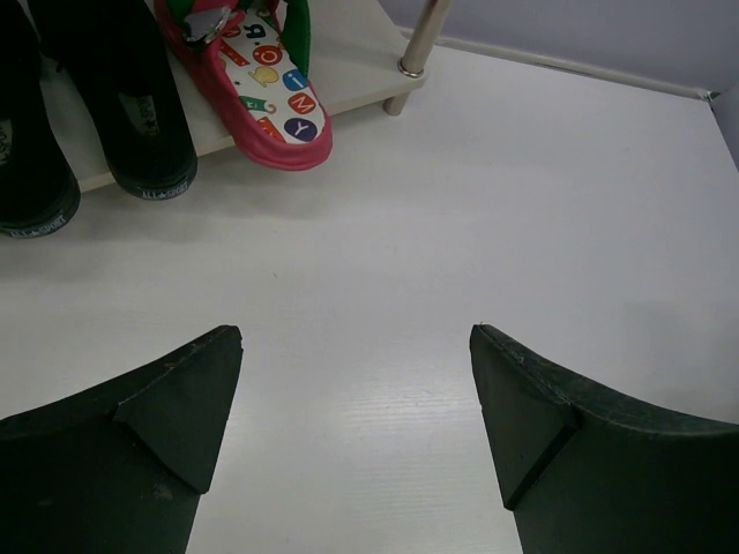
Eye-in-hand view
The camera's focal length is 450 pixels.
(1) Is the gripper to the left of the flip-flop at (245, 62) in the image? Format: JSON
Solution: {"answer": false}
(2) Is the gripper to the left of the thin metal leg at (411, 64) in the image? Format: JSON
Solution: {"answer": true}
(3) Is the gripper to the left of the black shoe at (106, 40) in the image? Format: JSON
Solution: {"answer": false}
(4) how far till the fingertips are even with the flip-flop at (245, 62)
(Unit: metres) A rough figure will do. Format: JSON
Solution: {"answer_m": 0.31}
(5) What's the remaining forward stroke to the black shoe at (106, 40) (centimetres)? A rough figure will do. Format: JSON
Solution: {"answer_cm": 28}
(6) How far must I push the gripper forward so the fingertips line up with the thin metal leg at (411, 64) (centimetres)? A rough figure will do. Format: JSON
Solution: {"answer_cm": 40}
